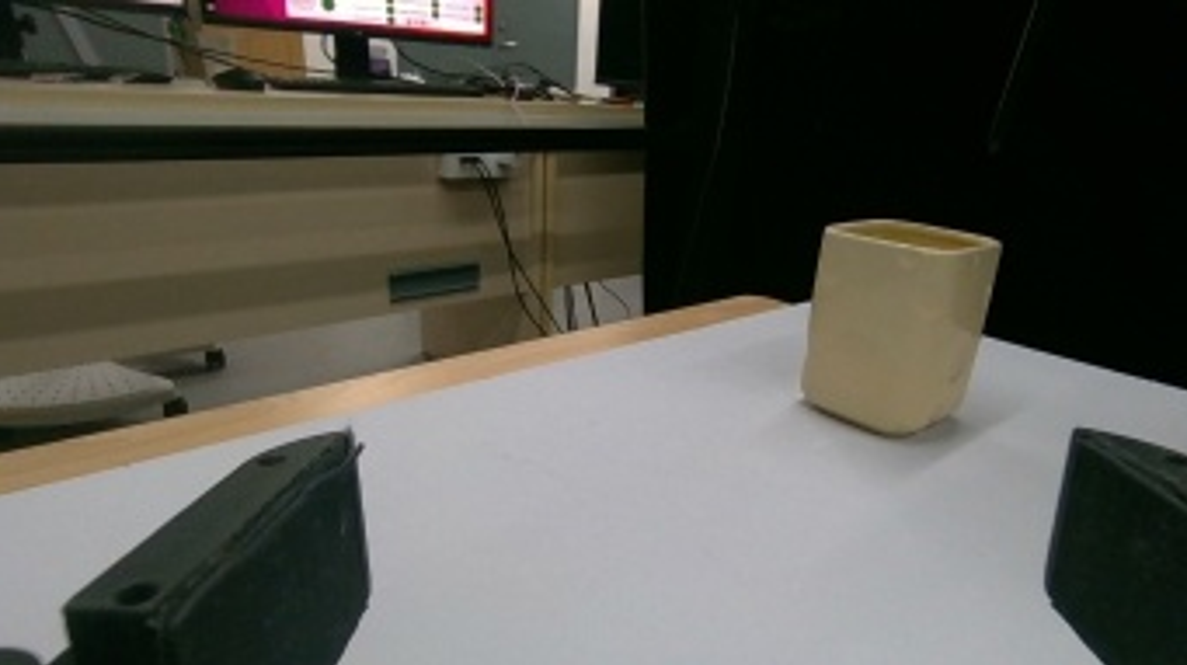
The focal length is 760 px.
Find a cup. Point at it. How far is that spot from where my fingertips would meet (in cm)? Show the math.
Where the fingertips would meet: pixel (688, 467), depth ≈ 11.4 cm
Cup: pixel (903, 287), depth ≈ 40.0 cm
Forward = object depth − fingertip depth = 40.0 − 11.4 = 28.6 cm
Right of the fingertips ≈ 13.8 cm
Down from the fingertips ≈ -7.7 cm
Distance = √(forward² + right² + down²) = √(28.6² + 13.8² + (-7.7)²) = 32.7 cm
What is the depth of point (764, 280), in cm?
149.2
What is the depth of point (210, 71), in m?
1.594
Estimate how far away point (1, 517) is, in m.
0.316
